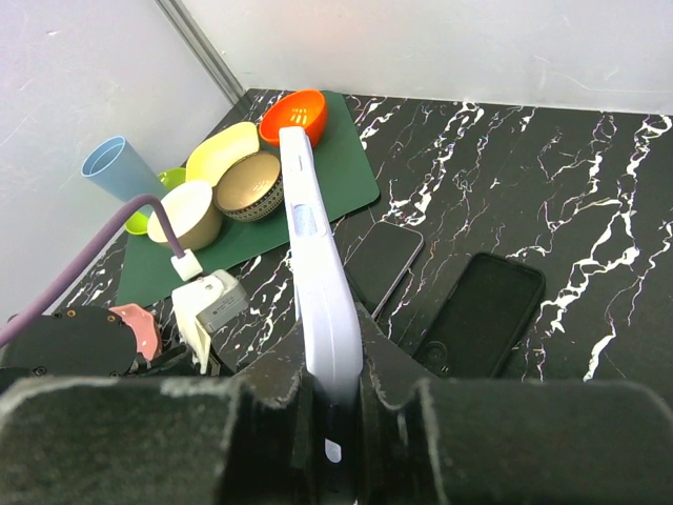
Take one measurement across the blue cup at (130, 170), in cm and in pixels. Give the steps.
Actual span: about 7.3 cm
Endpoints: (110, 192), (142, 159)
Apparent span = sqrt((142 - 110)^2 + (192 - 159)^2) = 46 px
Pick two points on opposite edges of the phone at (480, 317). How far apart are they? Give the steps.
Actual span: about 7.9 cm
Endpoints: (447, 298), (517, 340)
Apparent span = sqrt((517 - 447)^2 + (340 - 298)^2) = 82 px
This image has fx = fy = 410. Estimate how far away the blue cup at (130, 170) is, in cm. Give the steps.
Distance = focal length * actual span / apparent span = 410 * 7.3 / 46 = 65.1 cm
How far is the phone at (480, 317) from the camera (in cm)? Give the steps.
Distance = focal length * actual span / apparent span = 410 * 7.9 / 82 = 39.5 cm
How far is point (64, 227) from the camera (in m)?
0.726
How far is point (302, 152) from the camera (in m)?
0.163
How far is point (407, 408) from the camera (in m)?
0.042
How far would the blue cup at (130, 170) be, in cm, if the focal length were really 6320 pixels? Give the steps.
Distance = focal length * actual span / apparent span = 6320 * 7.3 / 46 = 1003.0 cm
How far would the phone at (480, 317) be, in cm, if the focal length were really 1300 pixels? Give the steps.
Distance = focal length * actual span / apparent span = 1300 * 7.9 / 82 = 125.2 cm
